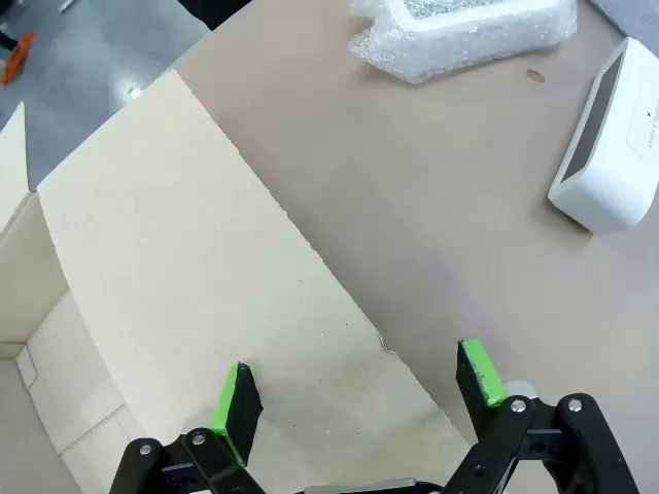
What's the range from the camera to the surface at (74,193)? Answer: 17.6 centimetres
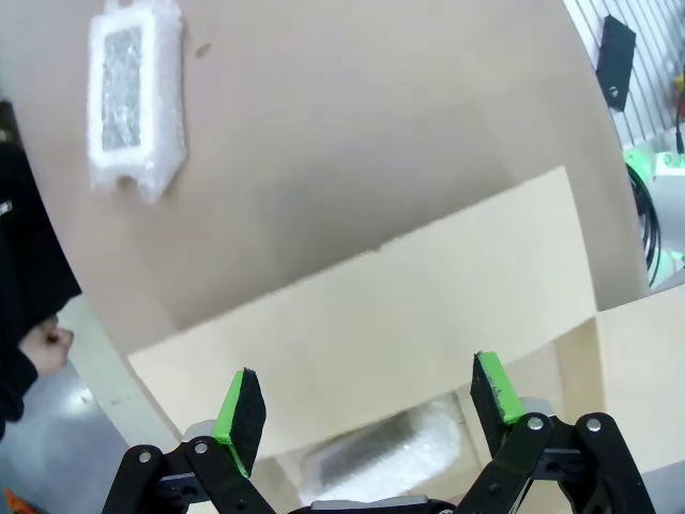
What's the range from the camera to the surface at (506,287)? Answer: 24.6 centimetres
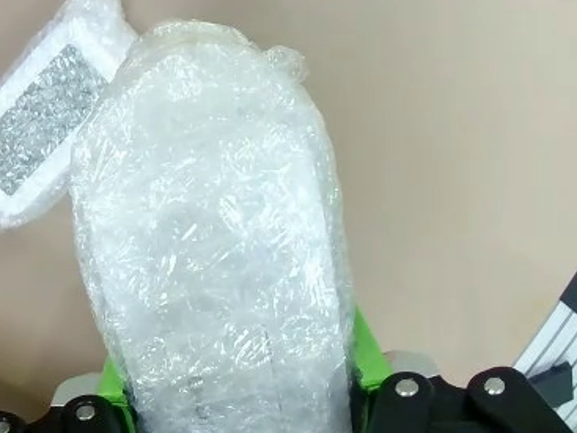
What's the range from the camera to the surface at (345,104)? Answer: 38.6 centimetres
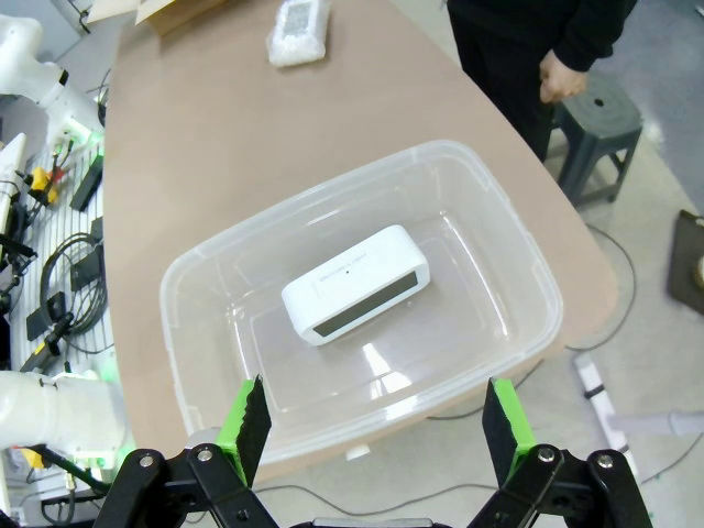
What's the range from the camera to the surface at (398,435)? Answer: 119.6 centimetres
